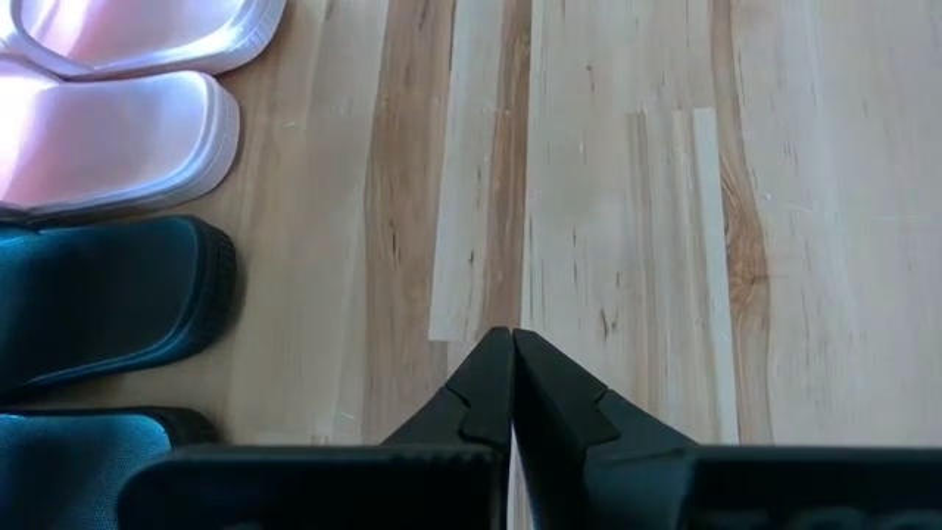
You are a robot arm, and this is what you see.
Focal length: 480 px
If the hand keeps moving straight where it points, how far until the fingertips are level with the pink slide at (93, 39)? 24.6 cm
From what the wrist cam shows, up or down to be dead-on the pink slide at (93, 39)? up
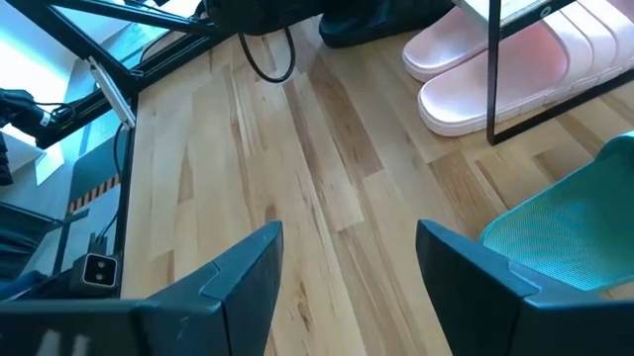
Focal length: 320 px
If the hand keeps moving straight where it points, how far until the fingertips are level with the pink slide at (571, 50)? 22.2 cm
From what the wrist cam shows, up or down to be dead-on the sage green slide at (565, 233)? down
